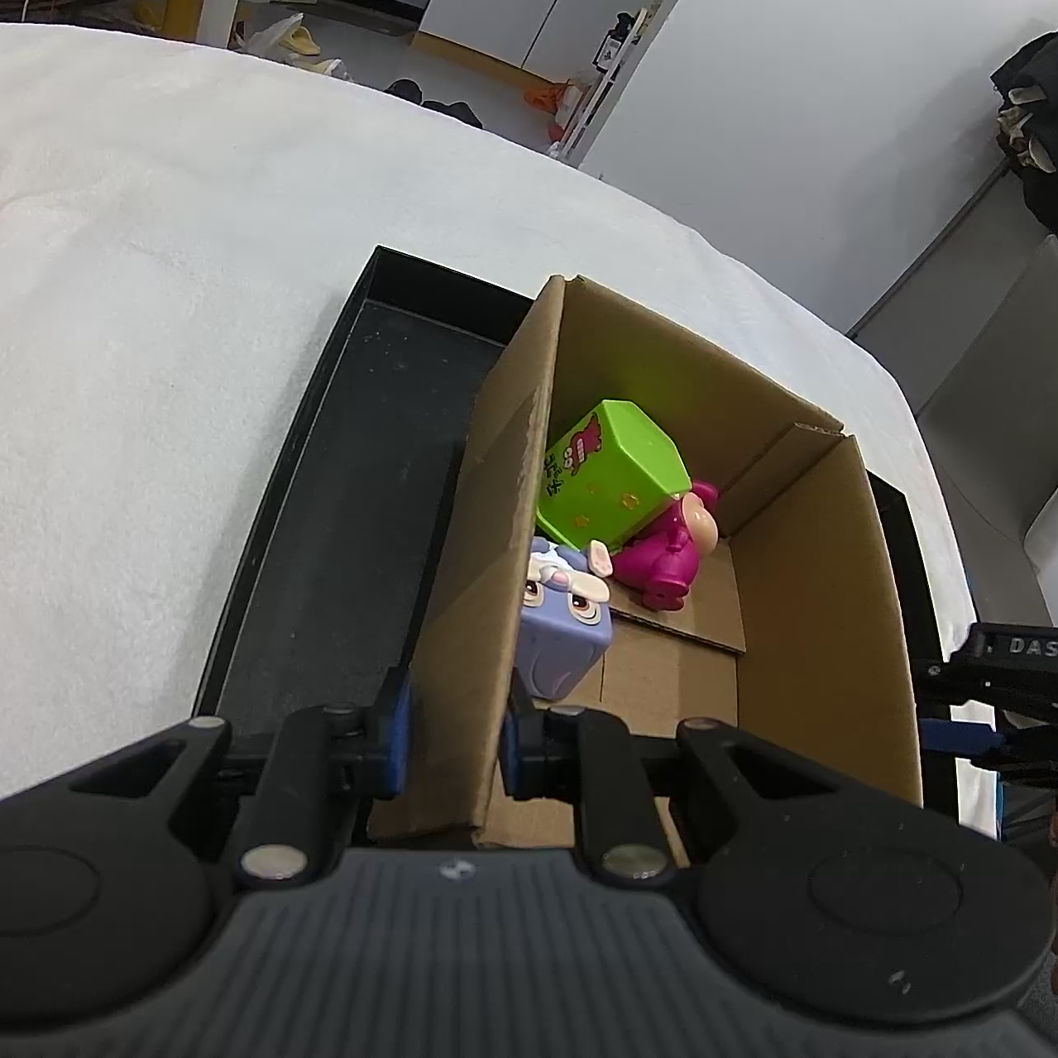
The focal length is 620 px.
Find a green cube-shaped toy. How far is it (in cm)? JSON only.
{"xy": [615, 470], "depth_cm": 22.1}
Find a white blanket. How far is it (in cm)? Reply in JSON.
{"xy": [165, 219], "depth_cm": 31.2}
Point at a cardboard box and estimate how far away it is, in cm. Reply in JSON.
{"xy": [785, 641], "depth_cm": 23.8}
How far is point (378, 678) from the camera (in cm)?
21.4
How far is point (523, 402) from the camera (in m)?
0.18
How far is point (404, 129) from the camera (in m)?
0.48
